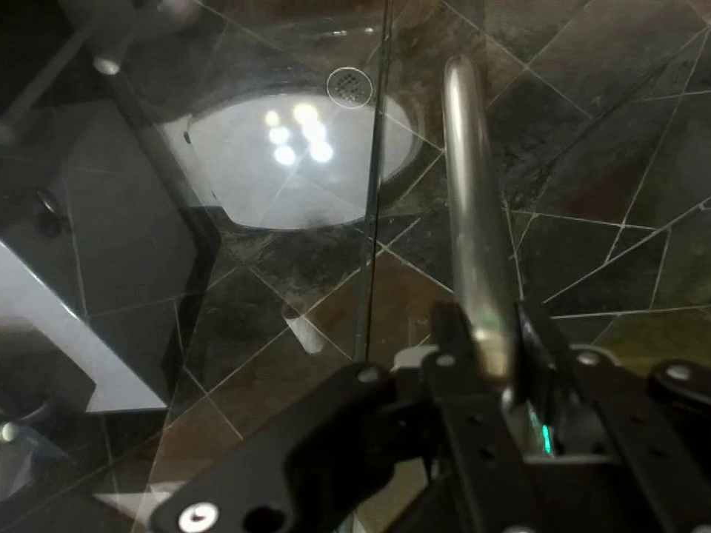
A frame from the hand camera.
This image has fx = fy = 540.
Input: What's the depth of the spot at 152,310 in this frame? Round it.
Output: 106 cm
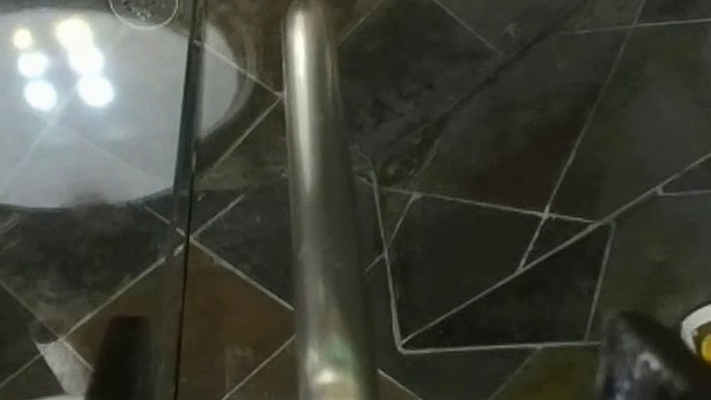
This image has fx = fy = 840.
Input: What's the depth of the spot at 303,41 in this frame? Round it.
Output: 29 cm
